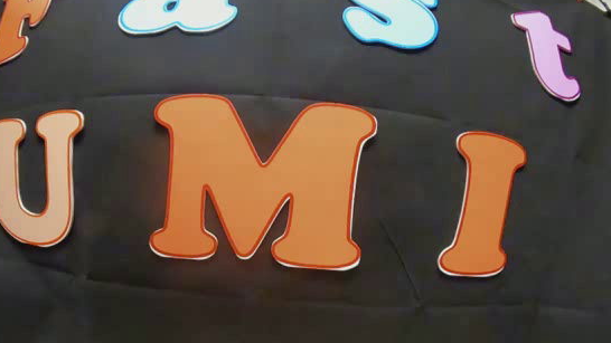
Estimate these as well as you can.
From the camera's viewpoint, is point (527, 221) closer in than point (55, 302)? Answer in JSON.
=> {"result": false}
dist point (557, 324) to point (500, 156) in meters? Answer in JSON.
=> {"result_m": 0.499}
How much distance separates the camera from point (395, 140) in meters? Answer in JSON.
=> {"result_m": 0.625}
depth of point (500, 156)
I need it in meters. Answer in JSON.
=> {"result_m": 0.654}
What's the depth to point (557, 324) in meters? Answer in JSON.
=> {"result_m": 0.662}
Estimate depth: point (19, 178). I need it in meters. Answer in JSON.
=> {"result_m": 0.551}
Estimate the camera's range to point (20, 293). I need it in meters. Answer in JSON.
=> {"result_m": 0.516}
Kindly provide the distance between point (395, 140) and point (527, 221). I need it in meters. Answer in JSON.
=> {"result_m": 0.354}
